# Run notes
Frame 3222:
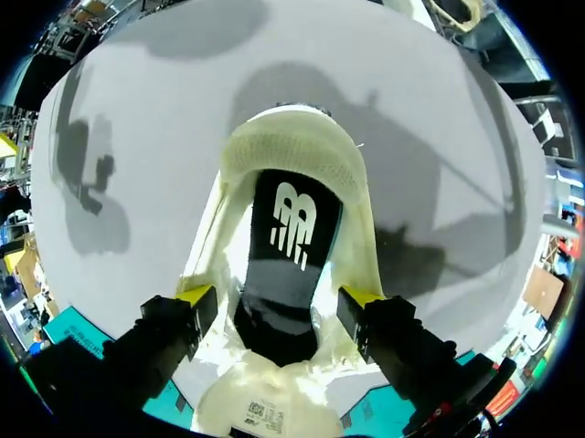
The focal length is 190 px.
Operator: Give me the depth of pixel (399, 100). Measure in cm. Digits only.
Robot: 14
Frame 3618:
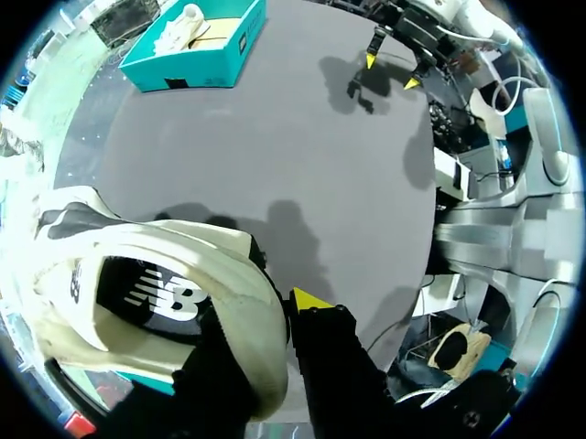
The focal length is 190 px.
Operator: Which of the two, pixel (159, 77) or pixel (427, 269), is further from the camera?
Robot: pixel (427, 269)
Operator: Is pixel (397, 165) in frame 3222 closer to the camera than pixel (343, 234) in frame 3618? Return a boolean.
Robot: True
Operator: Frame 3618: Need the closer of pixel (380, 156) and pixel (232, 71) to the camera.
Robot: pixel (232, 71)
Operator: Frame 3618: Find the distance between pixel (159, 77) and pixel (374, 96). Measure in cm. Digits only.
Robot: 58
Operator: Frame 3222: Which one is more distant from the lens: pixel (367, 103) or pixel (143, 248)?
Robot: pixel (143, 248)
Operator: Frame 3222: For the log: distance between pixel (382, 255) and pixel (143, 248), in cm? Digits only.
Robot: 26
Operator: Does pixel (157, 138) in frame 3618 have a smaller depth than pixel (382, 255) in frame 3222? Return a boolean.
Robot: False
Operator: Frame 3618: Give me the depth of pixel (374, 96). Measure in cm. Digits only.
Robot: 43
